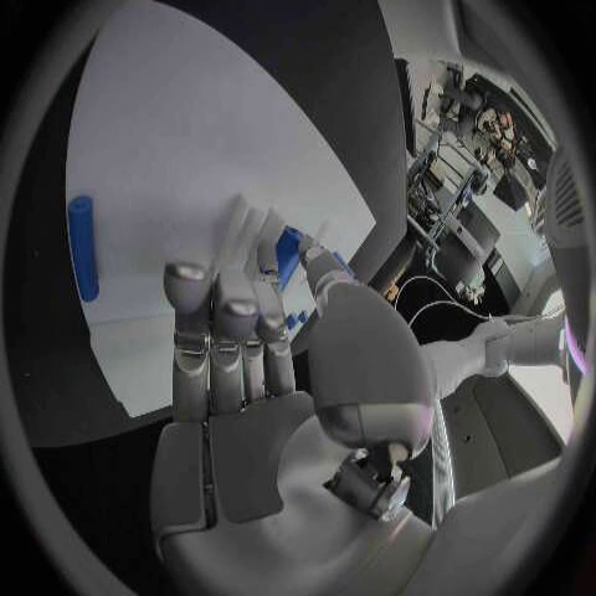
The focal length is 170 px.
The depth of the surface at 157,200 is 73 mm.
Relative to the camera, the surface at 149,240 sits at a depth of 84 mm.
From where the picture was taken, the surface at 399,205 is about 324 mm away.
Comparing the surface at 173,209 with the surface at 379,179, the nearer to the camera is the surface at 173,209.
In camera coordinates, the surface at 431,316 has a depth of 2170 mm.
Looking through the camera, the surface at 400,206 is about 335 mm away.
